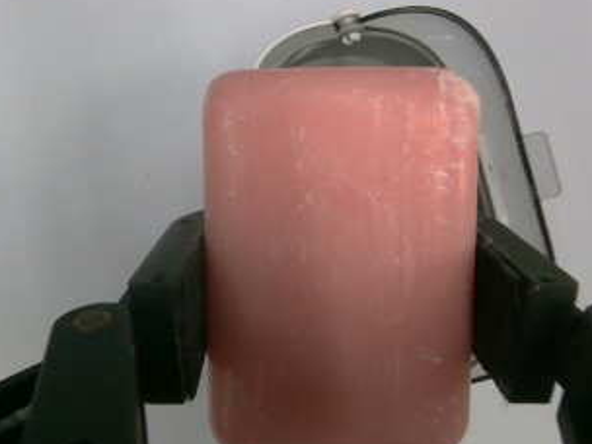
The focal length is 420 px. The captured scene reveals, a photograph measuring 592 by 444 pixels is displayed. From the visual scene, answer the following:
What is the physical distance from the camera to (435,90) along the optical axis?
0.232 feet

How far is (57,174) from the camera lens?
17.7 cm

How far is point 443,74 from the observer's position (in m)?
0.07

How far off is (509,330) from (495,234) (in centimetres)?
2.0

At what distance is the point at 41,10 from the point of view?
18.1cm

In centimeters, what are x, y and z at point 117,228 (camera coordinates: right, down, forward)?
(-7.5, 0.3, 17.7)

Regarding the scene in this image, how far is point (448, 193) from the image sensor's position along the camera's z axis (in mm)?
73

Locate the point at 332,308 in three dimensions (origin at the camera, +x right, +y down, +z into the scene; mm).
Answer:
(6, 15, 75)

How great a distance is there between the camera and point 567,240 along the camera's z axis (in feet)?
0.62

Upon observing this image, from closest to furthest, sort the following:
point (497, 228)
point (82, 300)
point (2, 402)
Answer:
point (2, 402), point (497, 228), point (82, 300)

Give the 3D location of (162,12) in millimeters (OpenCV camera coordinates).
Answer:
(-58, -92, 184)

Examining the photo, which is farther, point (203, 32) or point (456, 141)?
point (203, 32)

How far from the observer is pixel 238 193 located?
75 mm

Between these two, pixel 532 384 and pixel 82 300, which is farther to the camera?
pixel 82 300

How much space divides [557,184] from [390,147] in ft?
0.51

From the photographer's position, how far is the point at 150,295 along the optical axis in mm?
66

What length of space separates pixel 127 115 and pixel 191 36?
0.04 meters

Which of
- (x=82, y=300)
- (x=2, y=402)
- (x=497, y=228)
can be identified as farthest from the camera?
(x=82, y=300)

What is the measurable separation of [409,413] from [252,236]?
43 mm

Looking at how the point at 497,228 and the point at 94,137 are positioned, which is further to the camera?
the point at 94,137

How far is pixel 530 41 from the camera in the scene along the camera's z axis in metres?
0.19

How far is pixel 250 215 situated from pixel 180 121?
0.401ft

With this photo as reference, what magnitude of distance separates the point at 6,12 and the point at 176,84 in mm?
78
